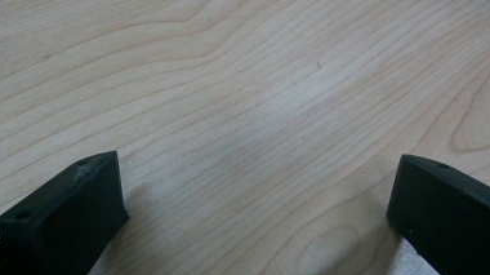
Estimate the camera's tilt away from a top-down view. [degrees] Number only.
29
